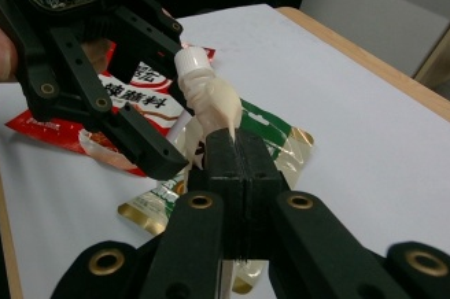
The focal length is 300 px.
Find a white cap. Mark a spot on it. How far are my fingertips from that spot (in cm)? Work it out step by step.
Where the fingertips would meet: pixel (228, 151), depth: about 11.2 cm
White cap: pixel (190, 59), depth: about 16.6 cm
Forward = object depth - fingertip depth = 16.6 - 11.2 = 5.4 cm
Right of the fingertips: about -1.7 cm
Down from the fingertips: about -4.8 cm
Distance = sqrt(forward^2 + right^2 + down^2) = sqrt(5.4^2 + (-1.7)^2 + (-4.8)^2) = 7.4 cm
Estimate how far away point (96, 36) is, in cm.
17.5
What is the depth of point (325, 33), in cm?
57.1
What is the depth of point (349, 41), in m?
0.560
